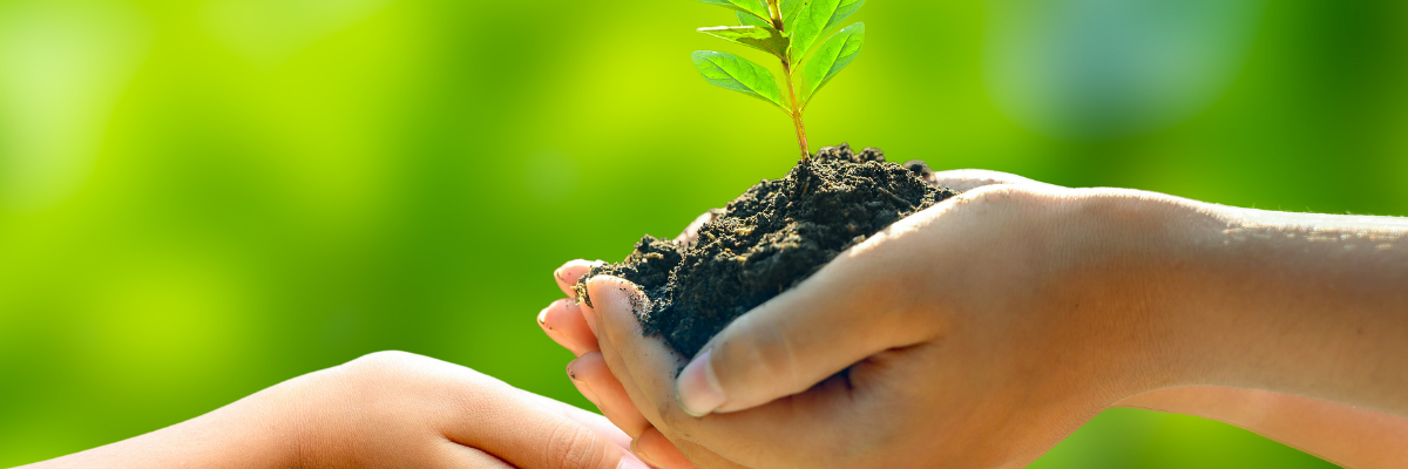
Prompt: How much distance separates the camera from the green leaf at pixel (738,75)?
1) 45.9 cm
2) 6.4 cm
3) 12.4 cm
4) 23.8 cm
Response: 4)

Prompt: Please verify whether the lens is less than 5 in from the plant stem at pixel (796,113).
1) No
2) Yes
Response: 1)

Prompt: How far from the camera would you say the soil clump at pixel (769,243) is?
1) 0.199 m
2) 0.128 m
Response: 1)

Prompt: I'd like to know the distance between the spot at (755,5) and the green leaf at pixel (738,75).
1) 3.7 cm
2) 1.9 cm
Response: 2)

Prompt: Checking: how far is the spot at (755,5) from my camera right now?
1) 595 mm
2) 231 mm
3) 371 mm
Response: 2)

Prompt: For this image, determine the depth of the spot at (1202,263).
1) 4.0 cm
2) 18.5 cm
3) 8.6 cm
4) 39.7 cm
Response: 2)

